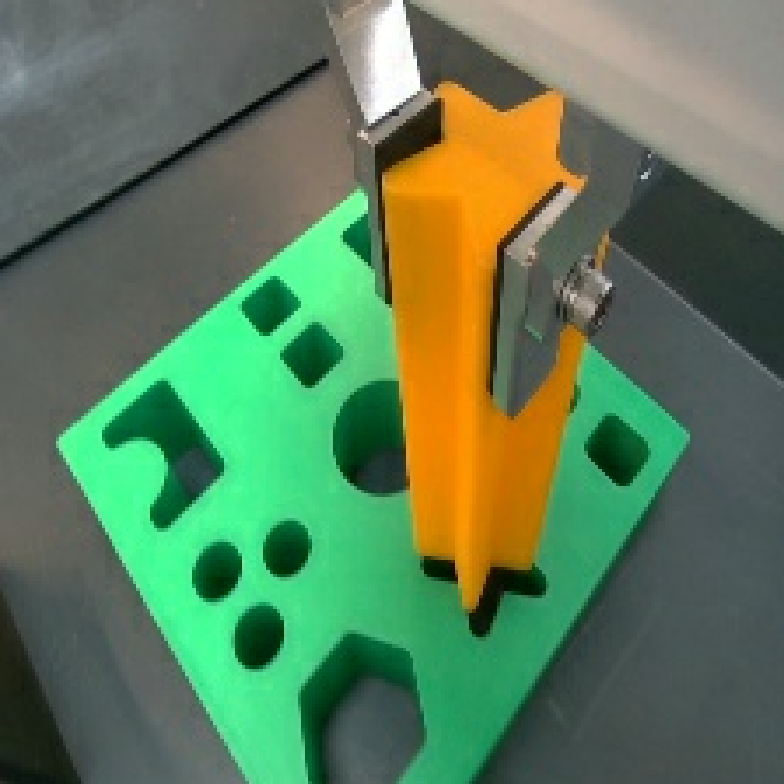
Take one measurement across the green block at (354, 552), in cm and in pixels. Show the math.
Real span ~ 23.9 cm
Edges: (114, 395), (539, 673)
Span in the image = sqrt((539 - 114)**2 + (673 - 395)**2) = 508 px
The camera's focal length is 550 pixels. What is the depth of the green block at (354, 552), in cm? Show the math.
Depth = focal length * real span / span in the image = 550 * 23.9 / 508 = 25.9 cm
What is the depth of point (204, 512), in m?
0.259
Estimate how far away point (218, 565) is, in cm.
26.1
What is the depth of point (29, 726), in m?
0.242
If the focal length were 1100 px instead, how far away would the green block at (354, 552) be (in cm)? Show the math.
Depth = focal length * real span / span in the image = 1100 * 23.9 / 508 = 51.8 cm
